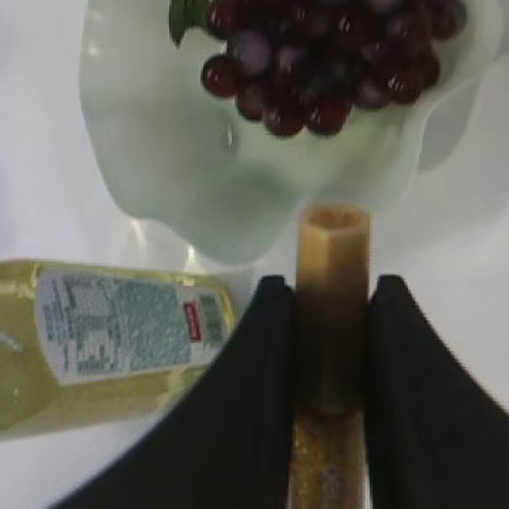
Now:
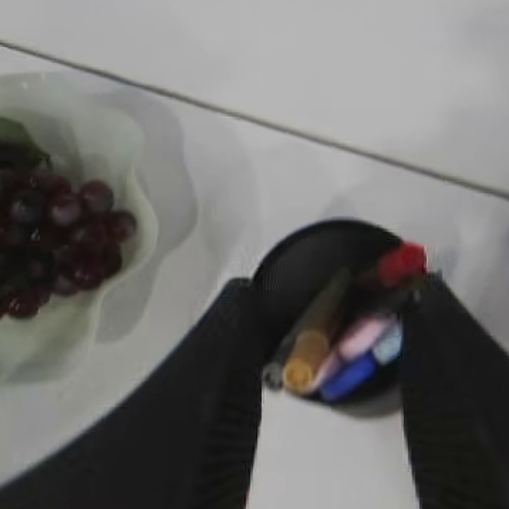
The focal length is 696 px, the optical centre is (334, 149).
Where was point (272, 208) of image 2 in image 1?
out of view
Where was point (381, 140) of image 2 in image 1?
out of view
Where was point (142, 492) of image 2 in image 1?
on the gripper
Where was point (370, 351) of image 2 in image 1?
out of view
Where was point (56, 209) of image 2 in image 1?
out of view
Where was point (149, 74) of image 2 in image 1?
out of view
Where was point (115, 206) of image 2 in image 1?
out of view
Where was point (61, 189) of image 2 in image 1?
out of view
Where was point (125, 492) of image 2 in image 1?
on the gripper
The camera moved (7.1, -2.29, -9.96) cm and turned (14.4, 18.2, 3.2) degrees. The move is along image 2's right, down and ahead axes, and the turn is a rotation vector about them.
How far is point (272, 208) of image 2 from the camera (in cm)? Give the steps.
In image 1: out of view, so can't triangulate
Depth by eye ≈ 43.2 cm
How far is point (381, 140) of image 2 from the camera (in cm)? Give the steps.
In image 1: out of view, so can't triangulate
Depth by eye ≈ 43.7 cm
